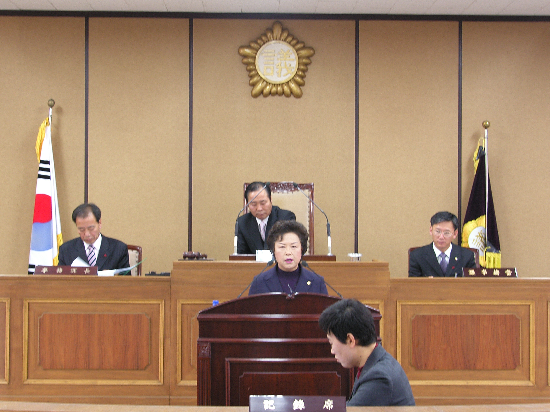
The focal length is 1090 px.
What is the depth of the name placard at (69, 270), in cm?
620.0
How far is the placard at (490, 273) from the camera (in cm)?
620.0
